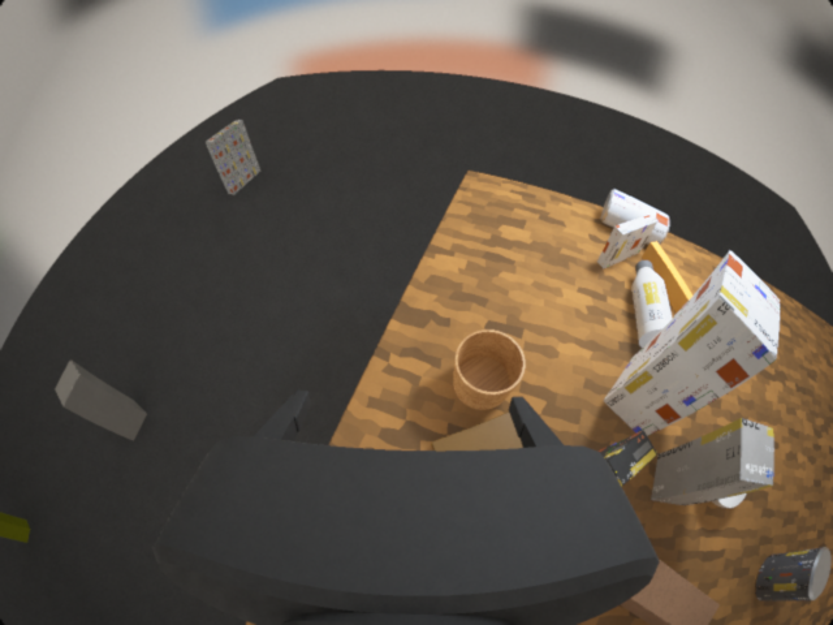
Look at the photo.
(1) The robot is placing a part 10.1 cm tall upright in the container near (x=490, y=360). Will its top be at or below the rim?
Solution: no
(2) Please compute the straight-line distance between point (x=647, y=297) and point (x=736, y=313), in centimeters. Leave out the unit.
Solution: 22.8
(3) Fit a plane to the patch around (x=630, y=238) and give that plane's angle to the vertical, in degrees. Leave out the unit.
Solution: 1
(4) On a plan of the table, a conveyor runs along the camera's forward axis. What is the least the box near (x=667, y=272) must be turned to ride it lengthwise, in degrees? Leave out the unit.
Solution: 6
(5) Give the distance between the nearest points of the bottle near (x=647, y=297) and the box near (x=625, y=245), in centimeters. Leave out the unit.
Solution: 2.9
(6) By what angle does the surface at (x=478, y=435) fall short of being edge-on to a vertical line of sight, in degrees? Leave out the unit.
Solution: 90
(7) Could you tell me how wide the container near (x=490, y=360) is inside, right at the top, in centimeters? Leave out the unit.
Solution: 6.6
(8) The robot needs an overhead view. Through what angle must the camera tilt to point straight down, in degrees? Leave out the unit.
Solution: 34
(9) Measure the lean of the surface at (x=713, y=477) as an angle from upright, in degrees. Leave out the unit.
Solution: 0
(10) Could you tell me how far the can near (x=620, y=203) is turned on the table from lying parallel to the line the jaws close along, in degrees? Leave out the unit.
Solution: 29
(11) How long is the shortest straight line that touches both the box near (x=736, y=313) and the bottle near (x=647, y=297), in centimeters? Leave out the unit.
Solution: 2.0
